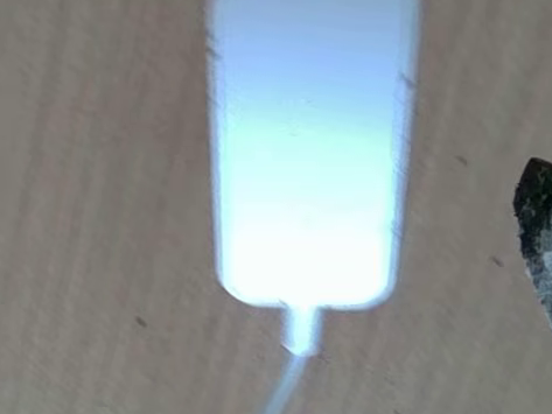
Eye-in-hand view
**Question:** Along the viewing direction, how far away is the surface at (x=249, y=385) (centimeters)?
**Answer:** Roughly 20.8 cm.

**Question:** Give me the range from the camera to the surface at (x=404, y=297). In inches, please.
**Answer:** Roughly 8.0 in.

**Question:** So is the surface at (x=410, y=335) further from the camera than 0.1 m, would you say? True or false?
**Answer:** True.

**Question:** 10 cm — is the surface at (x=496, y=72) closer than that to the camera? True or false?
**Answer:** False.

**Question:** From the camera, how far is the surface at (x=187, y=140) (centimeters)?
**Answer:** Roughly 20.0 cm.

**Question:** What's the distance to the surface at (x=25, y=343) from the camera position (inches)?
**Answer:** Roughly 8.2 in.

